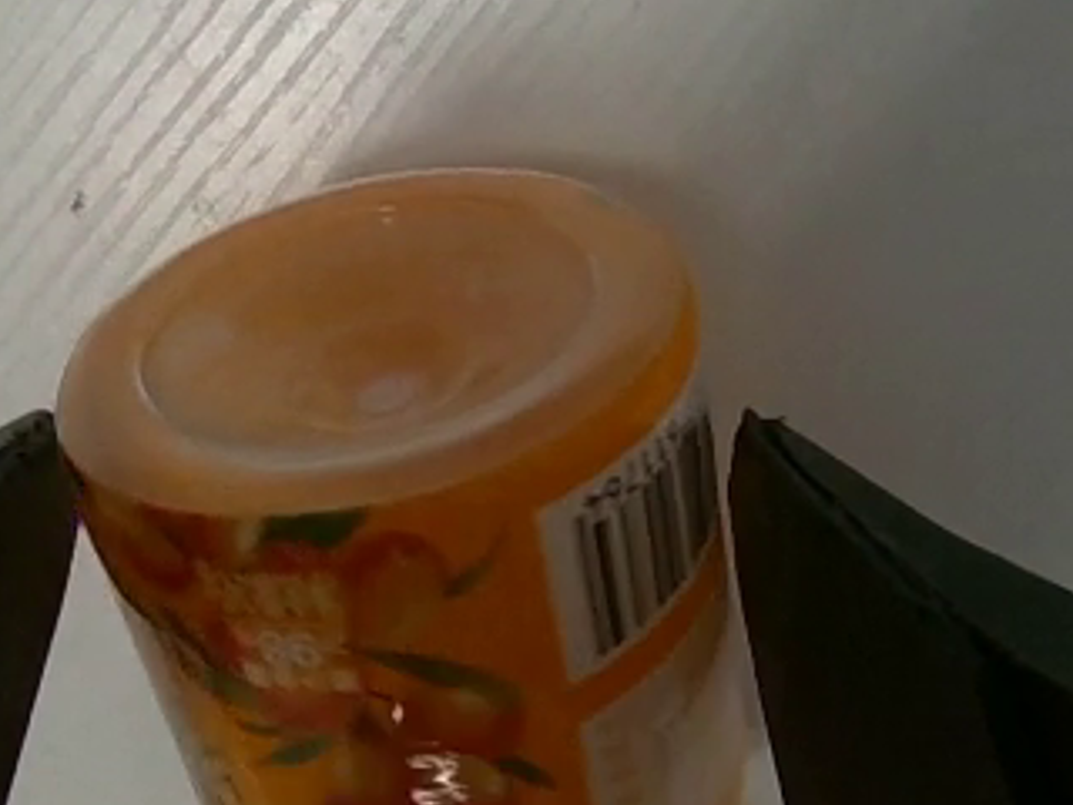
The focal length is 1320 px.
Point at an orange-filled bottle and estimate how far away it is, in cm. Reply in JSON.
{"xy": [387, 437], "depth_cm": 12.3}
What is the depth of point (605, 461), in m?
0.120
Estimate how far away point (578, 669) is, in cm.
12.3
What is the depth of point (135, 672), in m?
0.201
